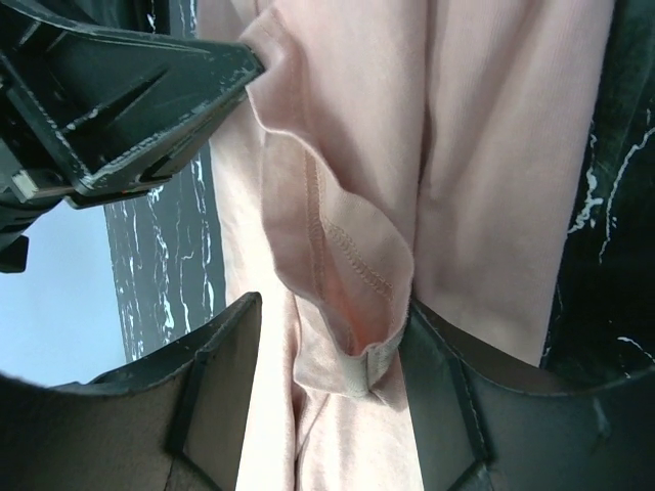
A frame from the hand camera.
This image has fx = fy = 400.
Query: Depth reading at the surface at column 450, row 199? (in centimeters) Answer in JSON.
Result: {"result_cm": 12.8}
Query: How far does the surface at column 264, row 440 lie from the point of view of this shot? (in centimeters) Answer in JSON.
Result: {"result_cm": 25.2}
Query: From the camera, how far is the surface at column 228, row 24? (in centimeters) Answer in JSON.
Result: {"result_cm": 19.8}
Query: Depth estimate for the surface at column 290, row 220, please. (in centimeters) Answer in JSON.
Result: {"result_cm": 16.8}
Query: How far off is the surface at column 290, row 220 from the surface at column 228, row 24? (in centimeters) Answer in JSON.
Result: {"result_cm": 11.0}
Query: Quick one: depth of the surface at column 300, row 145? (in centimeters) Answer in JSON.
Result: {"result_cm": 16.0}
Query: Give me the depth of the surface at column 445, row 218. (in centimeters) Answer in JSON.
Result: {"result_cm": 13.1}
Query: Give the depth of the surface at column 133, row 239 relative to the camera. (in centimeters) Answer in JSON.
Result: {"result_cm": 48.0}
